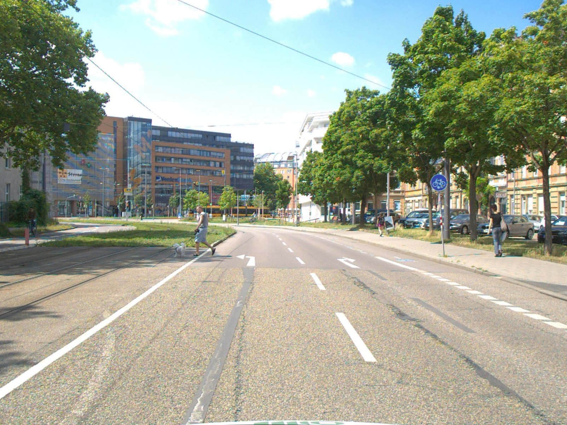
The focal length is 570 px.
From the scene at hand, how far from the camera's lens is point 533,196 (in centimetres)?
5516

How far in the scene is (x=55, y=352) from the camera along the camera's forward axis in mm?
6302

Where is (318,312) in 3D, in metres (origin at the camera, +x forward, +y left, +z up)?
(9.15, -0.55, -1.51)

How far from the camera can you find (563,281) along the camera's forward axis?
14.1 m

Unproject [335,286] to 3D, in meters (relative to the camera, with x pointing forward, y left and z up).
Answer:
(12.34, -1.10, -1.52)

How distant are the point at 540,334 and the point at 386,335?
2.17m

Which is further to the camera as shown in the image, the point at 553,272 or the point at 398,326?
the point at 553,272

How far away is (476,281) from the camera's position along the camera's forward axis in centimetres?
1405

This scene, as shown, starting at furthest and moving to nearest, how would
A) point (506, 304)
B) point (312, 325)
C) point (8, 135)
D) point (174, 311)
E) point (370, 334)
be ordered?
point (8, 135)
point (506, 304)
point (174, 311)
point (312, 325)
point (370, 334)

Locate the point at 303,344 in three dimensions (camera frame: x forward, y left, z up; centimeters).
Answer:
(682, -24, -149)

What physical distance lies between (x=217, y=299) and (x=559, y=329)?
5471 mm

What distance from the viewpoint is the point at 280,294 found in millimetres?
11012

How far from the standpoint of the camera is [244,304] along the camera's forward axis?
385 inches

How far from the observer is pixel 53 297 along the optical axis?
10.3 m

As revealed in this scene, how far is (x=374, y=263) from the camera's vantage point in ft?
62.0

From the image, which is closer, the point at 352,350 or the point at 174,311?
the point at 352,350

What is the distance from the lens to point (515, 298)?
38.0ft

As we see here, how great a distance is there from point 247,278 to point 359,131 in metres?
37.7

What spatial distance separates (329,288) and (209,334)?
16.4 feet

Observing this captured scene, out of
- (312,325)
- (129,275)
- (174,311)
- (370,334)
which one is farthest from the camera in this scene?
(129,275)

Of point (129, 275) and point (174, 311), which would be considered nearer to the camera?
point (174, 311)

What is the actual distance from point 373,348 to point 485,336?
178cm

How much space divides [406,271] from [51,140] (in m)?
33.6
